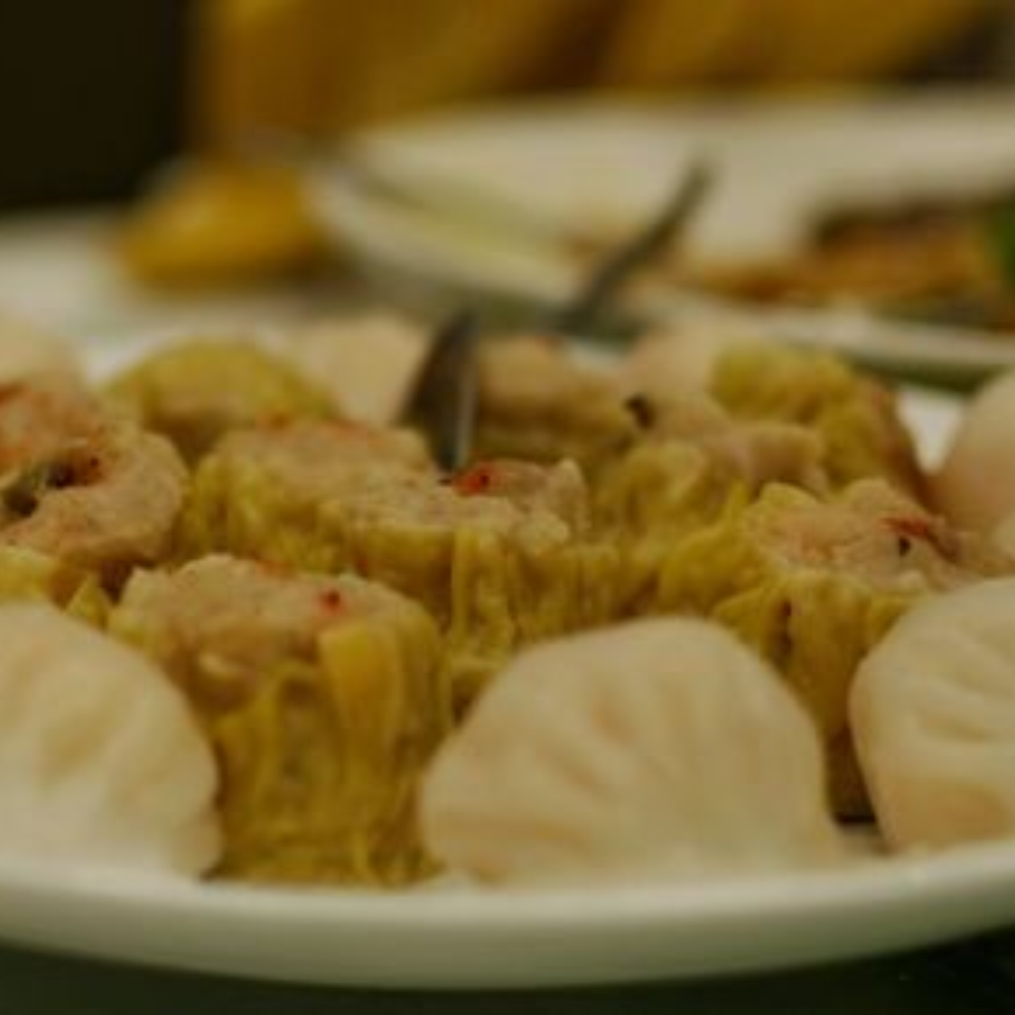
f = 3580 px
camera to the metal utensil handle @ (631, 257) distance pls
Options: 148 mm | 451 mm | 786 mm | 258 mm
786 mm
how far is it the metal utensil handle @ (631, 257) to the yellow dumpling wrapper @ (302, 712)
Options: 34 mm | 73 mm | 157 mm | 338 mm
338 mm
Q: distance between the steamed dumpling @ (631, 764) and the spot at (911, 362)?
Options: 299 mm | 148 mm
299 mm
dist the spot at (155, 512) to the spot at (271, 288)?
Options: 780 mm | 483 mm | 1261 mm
483 mm
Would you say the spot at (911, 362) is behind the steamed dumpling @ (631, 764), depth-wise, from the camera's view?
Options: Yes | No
Yes
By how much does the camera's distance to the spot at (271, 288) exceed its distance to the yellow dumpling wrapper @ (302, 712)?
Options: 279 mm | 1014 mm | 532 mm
532 mm
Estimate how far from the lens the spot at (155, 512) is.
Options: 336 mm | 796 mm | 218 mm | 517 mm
517 mm
